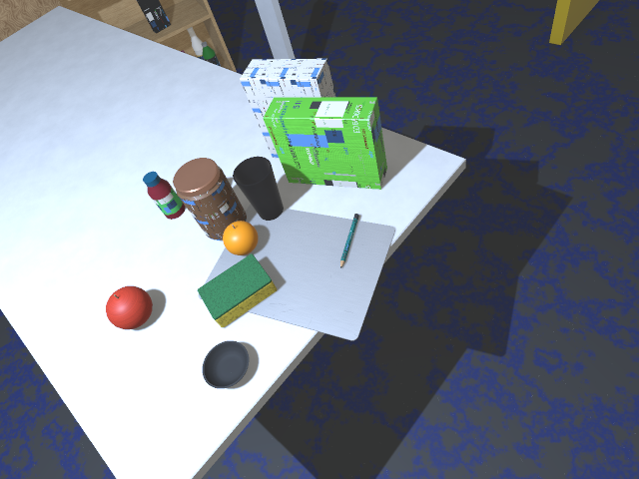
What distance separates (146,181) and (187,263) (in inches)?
7.06

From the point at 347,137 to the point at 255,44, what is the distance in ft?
6.932

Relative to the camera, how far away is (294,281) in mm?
774

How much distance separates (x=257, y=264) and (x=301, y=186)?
0.724 ft

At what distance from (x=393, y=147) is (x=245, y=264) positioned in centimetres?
39.2

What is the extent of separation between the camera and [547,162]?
5.354 ft

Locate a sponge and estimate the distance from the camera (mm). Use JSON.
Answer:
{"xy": [237, 290], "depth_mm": 744}

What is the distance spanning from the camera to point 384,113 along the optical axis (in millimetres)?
1991

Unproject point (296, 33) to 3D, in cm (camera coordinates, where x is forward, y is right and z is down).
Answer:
(257.3, -13.5, -118.5)

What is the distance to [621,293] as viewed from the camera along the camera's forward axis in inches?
50.96

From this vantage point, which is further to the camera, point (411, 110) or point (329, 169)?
point (411, 110)

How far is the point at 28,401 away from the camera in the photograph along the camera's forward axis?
5.007 ft

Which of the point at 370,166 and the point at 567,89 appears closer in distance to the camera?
the point at 370,166

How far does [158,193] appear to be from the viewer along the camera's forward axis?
34.54 inches

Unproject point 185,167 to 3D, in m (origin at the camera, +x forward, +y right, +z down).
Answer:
(0.796, -0.239, -0.129)

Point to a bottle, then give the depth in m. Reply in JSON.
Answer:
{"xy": [164, 196], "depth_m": 0.886}

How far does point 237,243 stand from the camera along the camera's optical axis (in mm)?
791

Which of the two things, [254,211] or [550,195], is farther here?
[550,195]

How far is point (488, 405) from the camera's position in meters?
1.199
